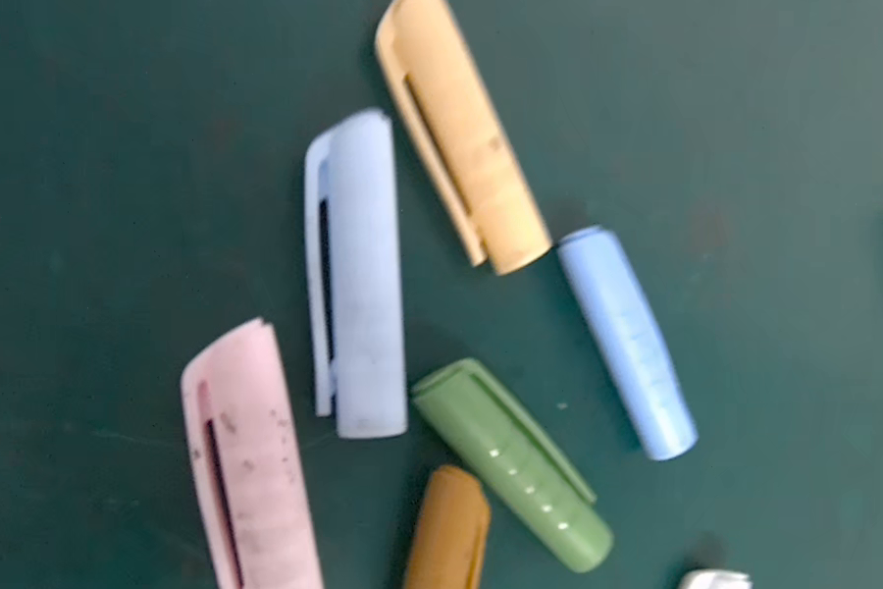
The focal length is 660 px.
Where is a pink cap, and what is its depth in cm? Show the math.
Position in the image: (243, 447)
Edges: (202, 509), (304, 490)
Size in the image = √((304 - 202)² + (509 - 490)²) = 104 px
Physical size ≈ 1.8 cm
Depth = focal length · physical size / size in the image = 660 · 1.8 / 104 = 11.4 cm
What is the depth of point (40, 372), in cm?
10.9
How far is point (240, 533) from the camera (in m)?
0.12
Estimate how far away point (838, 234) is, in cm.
22.0
